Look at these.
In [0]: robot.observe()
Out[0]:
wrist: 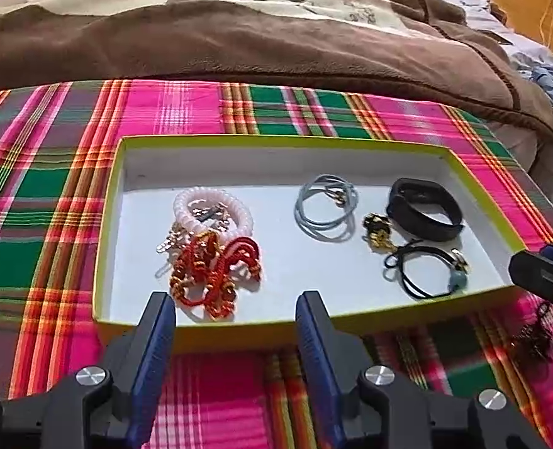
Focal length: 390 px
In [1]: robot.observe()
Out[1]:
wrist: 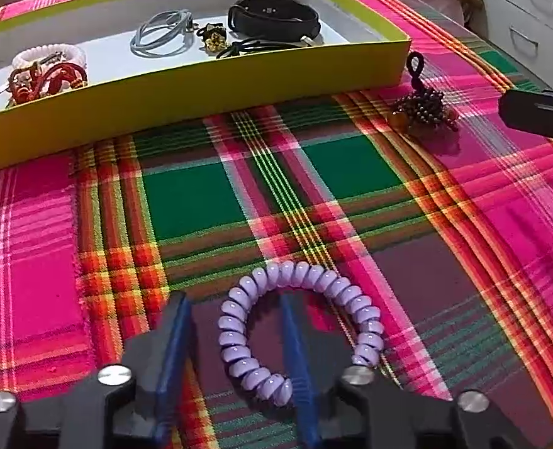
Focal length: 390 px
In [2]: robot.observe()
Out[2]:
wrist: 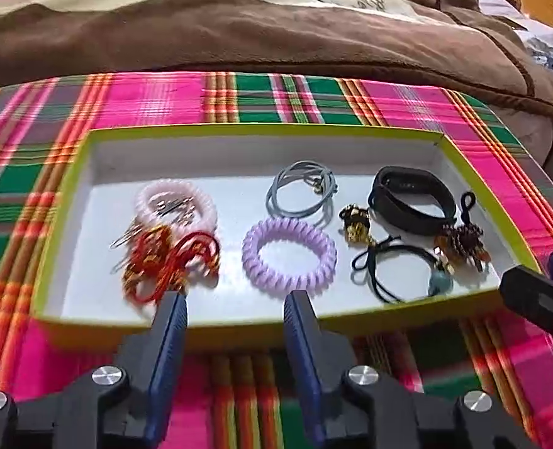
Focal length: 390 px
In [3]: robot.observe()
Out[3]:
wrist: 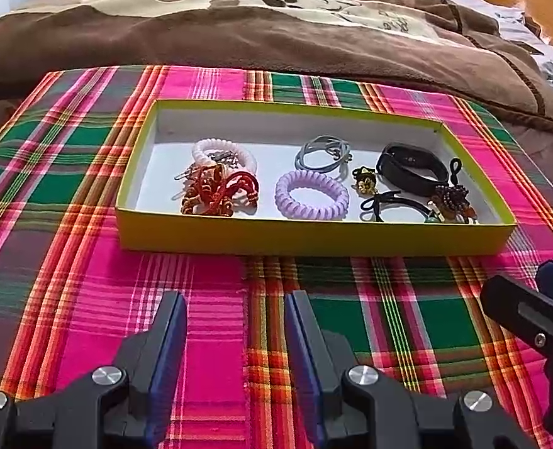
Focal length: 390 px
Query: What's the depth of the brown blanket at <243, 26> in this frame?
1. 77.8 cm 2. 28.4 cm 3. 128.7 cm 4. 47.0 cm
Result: 1
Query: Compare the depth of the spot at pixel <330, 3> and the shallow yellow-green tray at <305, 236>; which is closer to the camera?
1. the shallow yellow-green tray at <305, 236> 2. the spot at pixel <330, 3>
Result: 1
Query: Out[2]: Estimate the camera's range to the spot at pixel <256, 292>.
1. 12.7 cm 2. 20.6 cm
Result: 2
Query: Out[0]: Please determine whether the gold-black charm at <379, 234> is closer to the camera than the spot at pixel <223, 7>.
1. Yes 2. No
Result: 1
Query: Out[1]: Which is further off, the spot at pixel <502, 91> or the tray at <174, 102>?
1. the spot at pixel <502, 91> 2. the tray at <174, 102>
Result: 1
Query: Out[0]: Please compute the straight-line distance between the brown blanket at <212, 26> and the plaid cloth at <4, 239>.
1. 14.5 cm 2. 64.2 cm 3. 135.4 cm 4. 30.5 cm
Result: 2
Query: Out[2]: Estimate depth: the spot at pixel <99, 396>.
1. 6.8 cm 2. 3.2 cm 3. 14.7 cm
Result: 1
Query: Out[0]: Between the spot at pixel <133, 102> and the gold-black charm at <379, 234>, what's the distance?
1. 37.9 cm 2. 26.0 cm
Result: 2
